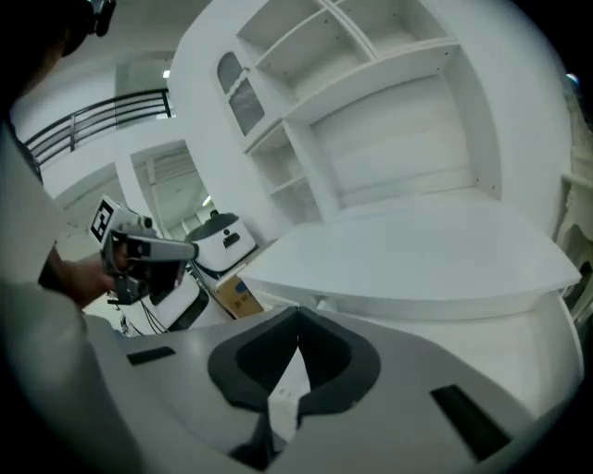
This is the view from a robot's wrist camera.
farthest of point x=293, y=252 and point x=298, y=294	point x=293, y=252
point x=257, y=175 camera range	70.5 cm
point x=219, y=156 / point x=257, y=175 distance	84.7 cm
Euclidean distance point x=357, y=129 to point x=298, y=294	74.0 cm
